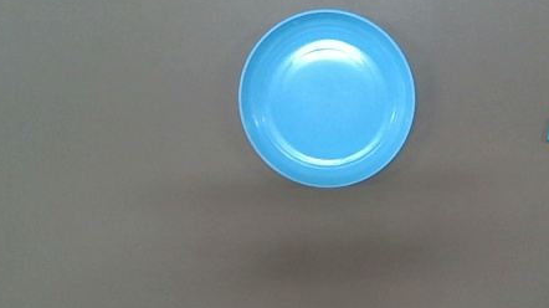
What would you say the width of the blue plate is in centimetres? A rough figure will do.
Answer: 20
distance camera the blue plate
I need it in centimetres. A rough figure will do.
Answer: 56
